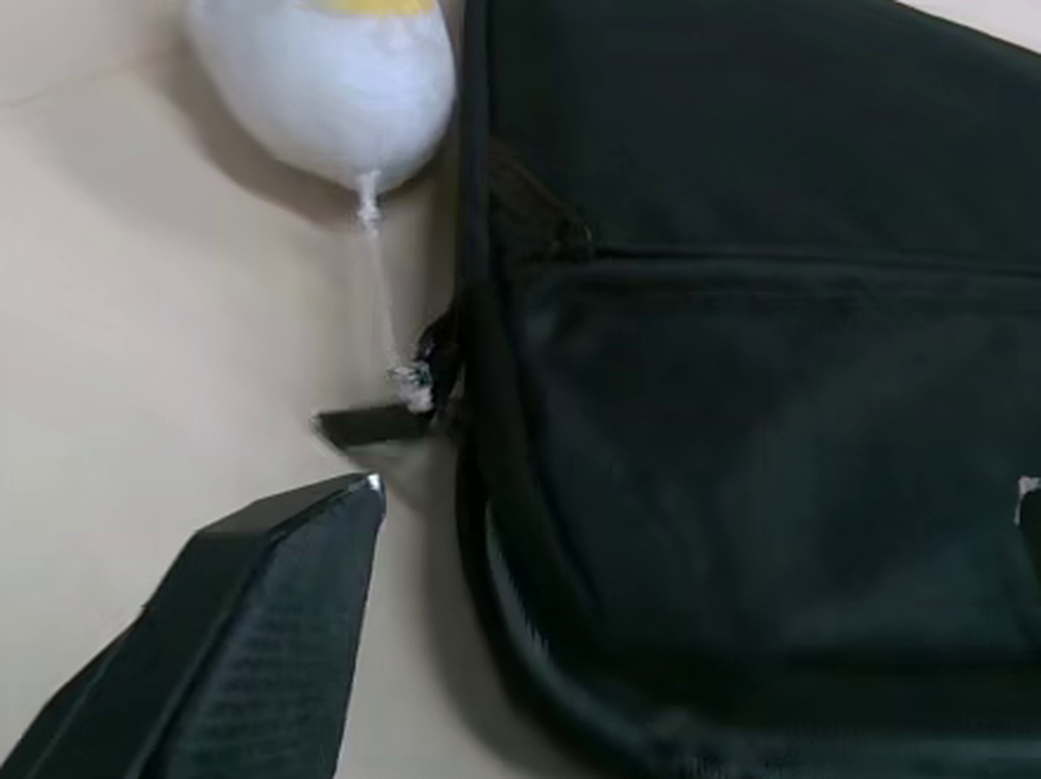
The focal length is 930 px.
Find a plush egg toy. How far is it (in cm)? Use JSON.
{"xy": [312, 8], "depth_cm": 20.7}
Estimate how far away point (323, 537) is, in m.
0.083
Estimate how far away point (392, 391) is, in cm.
19.6
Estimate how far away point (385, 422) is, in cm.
18.3
